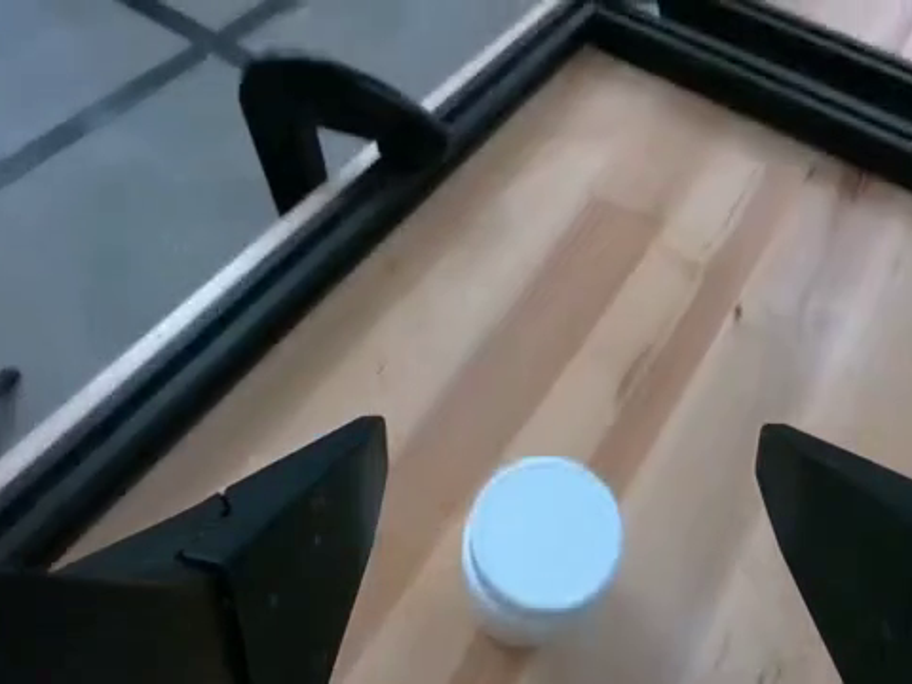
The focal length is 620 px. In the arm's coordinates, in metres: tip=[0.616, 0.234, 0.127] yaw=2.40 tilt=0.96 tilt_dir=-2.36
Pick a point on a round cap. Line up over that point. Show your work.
Round cap: pixel (546, 525)
Where the gripper would land: (560, 528)
Error right in the picture ≈ -0.003 m
Error up in the picture ≈ 0.000 m
Picture right, in the arm's axes = (cos(yaw), sin(yaw)) = (cos(2.40), sin(2.40)) = (-0.737, 0.675)
Picture up, in the arm's axes = (-sin(yaw), cos(yaw)) = (-0.675, -0.737)
Move = error right × picture right + error up × picture up = -0.003 × (-0.737, 0.675) + 0.000 × (-0.675, -0.737) = (0.002, -0.002) m
Goal = tip + move = (0.616, 0.234) + (0.002, -0.002) = (0.618, 0.232) m
Distance to move = √(0.002² + (-0.002)²) = 0.003 m
Lined up to begin with (within 0.02 m)? 0.003 < 0.02, so yes
